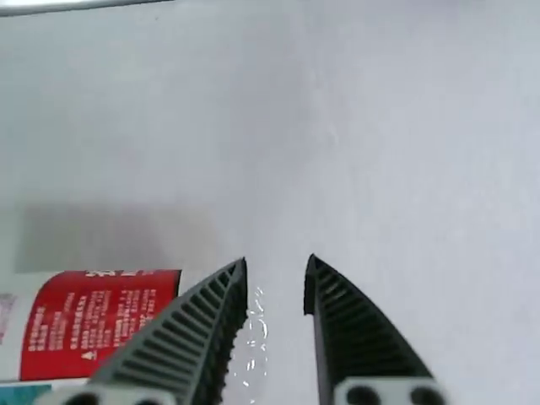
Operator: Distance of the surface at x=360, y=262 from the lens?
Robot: 22.4 cm
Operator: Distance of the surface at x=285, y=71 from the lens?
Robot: 25.4 cm
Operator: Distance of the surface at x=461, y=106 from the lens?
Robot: 25.6 cm
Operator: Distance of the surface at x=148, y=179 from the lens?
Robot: 23.2 cm
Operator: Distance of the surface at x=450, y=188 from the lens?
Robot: 24.1 cm
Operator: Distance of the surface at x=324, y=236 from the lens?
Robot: 22.6 cm
